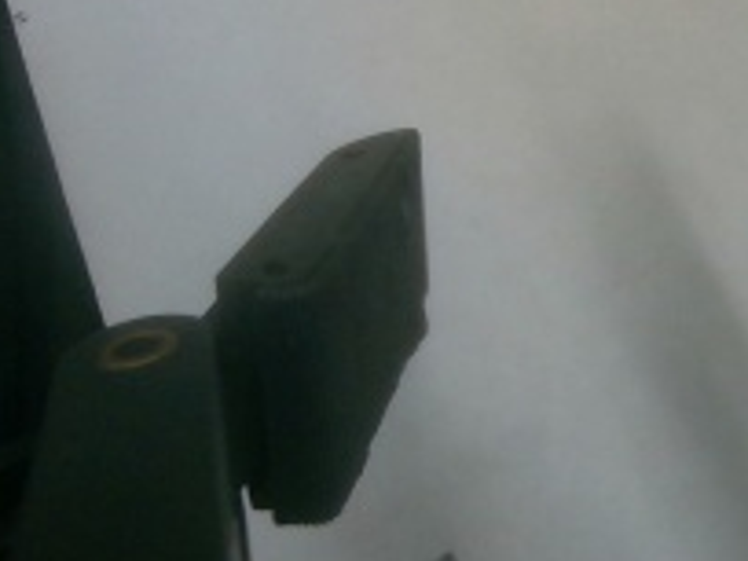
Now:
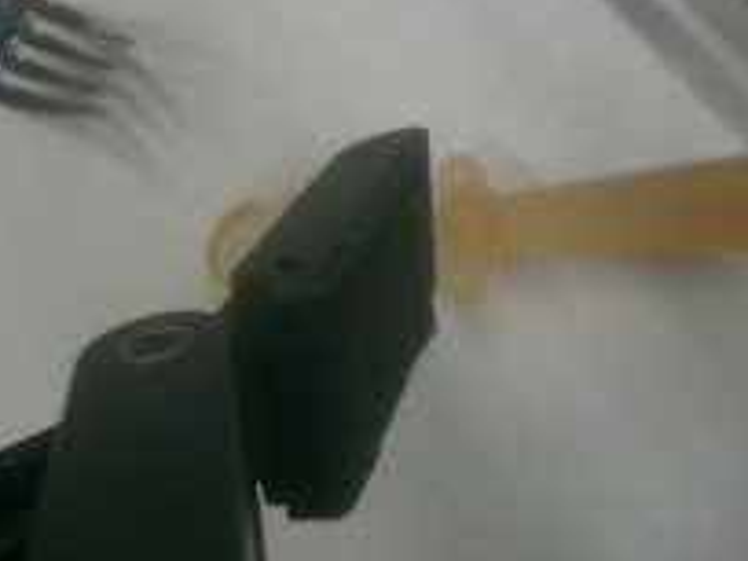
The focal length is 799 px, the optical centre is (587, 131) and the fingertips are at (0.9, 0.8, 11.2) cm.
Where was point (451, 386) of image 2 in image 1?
[747, 23]
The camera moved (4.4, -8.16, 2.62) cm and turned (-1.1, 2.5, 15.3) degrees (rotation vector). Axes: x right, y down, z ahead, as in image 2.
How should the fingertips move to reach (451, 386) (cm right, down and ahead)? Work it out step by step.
In image 1: (747, 23)
Lens distortion: small
Corrected for the turn = (747, 23) rotated by (1.1, -2.5, -15.3) degrees = (676, -25)
Shift in y = -25 - 386 = -411 px
Pixels from centre = -25 - 131 = -156 px
Depth = (focal length * move down - pixels from centre * move ahead) / shift = (799 * (-8.16) - (-156) * 2.62) / (-411) = (-6519.84 - (-408.72)) / (-411) = -6111.12 / (-411) = 14.9 cm
Right of the camera = (x - centre x) * depth / focal length = (451 - 587) * 14.9 / 799 = -2.5 cm
Down from the camera = (y - centre y) * depth / focal length = (386 - 131) * 14.9 / 799 = 4.8 cm
From the fingertips = (right, down, depth) - fingertips = (-2.5, 4.8, 14.9) - (0.9, 0.8, 11.2) = (-3.4, 4.0, 3.7) cm
Between the fingers? no
